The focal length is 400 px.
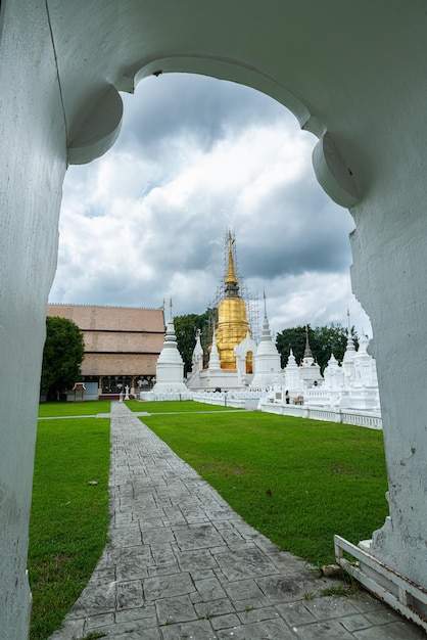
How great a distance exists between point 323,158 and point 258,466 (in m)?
5.04

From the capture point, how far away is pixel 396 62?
2.20 m

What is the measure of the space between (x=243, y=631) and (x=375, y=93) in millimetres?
3292

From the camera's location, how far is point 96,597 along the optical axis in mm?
2668

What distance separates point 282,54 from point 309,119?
50 centimetres

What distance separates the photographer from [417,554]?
2.40 metres

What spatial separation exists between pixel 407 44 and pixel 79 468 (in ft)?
22.7

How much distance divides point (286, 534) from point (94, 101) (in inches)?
149

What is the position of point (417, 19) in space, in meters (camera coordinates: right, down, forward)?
(1.01, -1.48, 1.96)

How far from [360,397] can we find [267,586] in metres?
13.9

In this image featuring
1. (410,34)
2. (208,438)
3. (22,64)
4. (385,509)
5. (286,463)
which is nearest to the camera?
(22,64)

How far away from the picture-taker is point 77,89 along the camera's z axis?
2.13 metres

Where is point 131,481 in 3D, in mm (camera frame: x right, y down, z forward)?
(-1218, 2382, 5855)

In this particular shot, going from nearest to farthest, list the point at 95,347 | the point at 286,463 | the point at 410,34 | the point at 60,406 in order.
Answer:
the point at 410,34 < the point at 286,463 < the point at 60,406 < the point at 95,347

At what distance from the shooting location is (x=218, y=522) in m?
4.00

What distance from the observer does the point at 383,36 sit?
2.16m

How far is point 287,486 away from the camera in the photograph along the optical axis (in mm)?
5270

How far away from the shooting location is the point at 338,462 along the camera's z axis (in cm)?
671

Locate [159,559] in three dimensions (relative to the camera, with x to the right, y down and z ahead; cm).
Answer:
(-44, 195, 321)

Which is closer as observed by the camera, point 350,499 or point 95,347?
point 350,499

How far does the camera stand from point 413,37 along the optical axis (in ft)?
6.66

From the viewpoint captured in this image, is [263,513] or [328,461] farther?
[328,461]

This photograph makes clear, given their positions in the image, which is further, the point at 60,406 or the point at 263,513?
the point at 60,406
